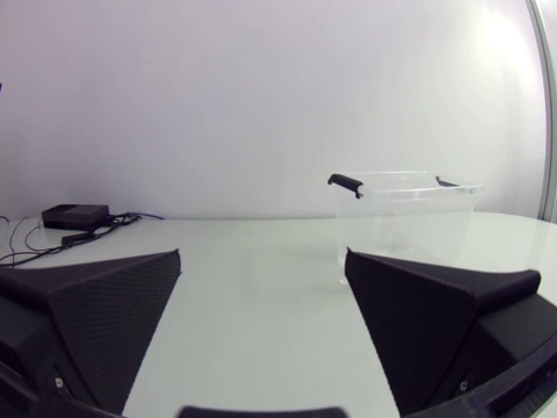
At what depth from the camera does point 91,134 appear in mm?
694

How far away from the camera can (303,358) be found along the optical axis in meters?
0.283

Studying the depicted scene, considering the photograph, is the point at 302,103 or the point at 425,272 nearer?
the point at 425,272

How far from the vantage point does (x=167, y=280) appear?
91mm

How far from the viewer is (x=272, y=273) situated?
491 millimetres

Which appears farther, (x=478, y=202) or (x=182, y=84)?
(x=478, y=202)

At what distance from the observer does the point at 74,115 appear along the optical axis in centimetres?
66.7

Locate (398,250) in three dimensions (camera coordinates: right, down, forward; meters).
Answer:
(0.186, 0.066, 0.376)

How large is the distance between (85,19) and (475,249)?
141.1 cm

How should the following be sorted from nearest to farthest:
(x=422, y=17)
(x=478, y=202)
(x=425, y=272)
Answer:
(x=425, y=272)
(x=422, y=17)
(x=478, y=202)

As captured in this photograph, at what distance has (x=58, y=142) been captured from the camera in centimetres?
68.8

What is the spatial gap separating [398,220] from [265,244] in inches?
13.75

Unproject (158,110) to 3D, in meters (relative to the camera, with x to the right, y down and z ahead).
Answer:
(-0.361, -0.293, 0.695)

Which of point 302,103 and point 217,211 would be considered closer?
point 302,103

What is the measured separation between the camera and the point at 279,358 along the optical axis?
0.931 feet

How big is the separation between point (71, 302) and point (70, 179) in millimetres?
996

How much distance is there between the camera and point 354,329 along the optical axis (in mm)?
330

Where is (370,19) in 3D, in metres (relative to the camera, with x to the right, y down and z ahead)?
(0.304, -0.587, 0.634)

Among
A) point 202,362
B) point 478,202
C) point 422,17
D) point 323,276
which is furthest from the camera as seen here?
point 478,202

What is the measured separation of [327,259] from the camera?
0.544 meters

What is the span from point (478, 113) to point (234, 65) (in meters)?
0.907

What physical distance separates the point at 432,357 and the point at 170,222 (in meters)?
0.813

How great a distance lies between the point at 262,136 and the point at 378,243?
0.496 m
